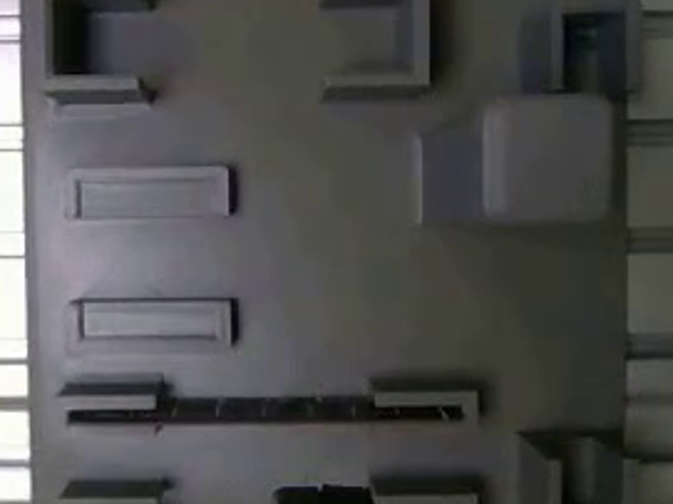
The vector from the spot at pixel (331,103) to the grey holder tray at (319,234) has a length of 0.047 meters.
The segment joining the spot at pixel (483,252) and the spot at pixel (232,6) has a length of 0.126 meters.
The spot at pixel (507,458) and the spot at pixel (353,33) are 0.163 meters apart.
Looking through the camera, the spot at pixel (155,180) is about 0.342 meters away.
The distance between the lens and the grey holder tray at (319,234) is 0.354 meters.
